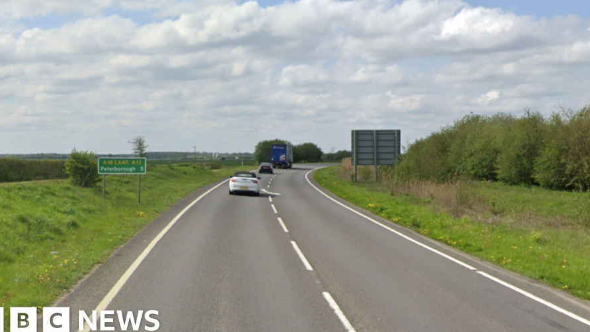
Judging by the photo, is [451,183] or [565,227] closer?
[565,227]

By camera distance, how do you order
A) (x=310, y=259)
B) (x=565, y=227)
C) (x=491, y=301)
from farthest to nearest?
(x=565, y=227) → (x=310, y=259) → (x=491, y=301)

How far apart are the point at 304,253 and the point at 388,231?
5.12 m

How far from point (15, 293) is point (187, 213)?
12.0m

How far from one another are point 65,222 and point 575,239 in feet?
54.1

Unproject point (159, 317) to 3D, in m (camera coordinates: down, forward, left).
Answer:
(2.06, 7.22, 1.84)

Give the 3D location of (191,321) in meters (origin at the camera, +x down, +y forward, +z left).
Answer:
(2.06, 7.03, 1.37)

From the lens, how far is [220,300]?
8.12m

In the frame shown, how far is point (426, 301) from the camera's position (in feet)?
26.9

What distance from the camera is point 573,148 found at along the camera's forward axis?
3303cm

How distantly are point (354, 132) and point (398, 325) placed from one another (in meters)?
37.2

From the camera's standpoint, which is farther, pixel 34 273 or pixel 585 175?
pixel 585 175

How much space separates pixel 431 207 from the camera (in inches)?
941

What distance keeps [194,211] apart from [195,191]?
12.0 meters

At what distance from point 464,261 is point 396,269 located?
84.1 inches

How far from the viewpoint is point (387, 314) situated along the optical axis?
7.46 metres

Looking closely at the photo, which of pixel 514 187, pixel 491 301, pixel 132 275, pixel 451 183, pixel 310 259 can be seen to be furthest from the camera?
pixel 514 187

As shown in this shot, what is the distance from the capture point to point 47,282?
915 centimetres

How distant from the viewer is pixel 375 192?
32.6 meters

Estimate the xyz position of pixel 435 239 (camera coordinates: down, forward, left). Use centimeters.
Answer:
(214, 1534, -407)

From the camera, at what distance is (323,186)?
1642 inches

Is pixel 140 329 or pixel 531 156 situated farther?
pixel 531 156

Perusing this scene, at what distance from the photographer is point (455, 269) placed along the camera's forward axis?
35.9ft
